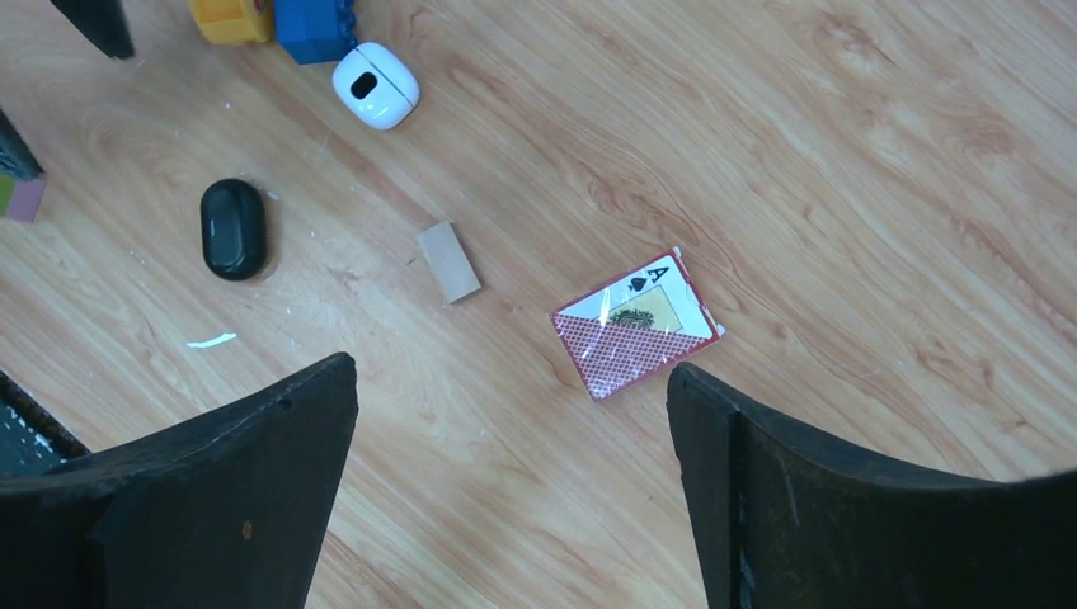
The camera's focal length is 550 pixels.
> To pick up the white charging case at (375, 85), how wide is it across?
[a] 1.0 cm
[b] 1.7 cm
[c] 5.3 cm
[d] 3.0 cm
[c] 5.3 cm
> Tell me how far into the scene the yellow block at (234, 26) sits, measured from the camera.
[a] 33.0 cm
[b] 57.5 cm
[a] 33.0 cm
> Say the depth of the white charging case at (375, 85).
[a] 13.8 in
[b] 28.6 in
[a] 13.8 in
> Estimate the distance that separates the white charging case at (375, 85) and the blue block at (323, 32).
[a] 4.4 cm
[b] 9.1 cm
[a] 4.4 cm
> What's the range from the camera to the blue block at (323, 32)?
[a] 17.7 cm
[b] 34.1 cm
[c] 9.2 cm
[b] 34.1 cm
